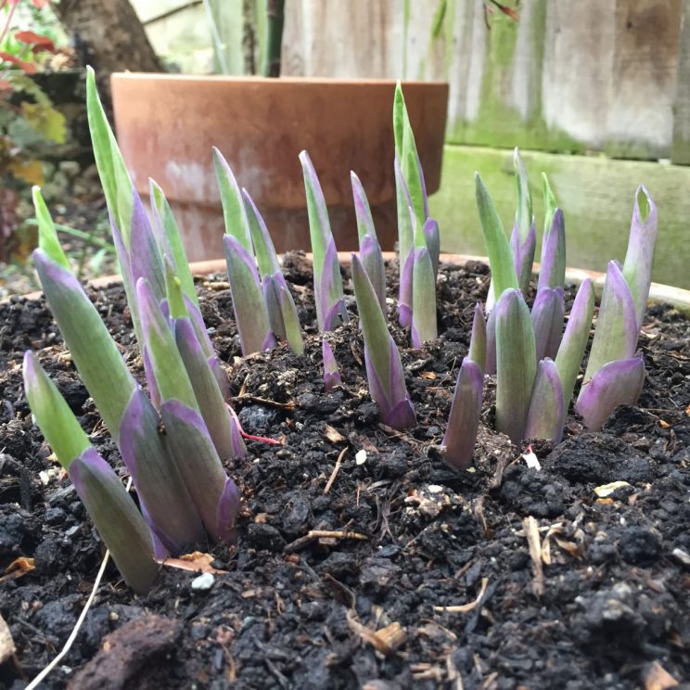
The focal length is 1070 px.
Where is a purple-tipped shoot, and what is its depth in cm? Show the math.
Pixel: (184, 416)
Edge pixels: (142, 280), (223, 539)
Size in the image = √((223 - 142)² + (539 - 280)²) = 271 px
Real size ≈ 9.9 cm
Depth = focal length × real size / size in the image = 1070 × 9.9 / 271 = 39.1 cm
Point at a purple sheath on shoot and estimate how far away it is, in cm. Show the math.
Pixel: (322, 253)
Edge pixels: (305, 151), (333, 327)
Size in the image = √((333 - 305)² + (327 - 151)²) = 178 px
Real size ≈ 8.8 cm
Depth = focal length × real size / size in the image = 1070 × 8.8 / 178 = 52.9 cm
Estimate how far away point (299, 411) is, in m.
0.479
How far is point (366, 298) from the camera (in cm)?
42.6
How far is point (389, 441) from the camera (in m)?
0.462
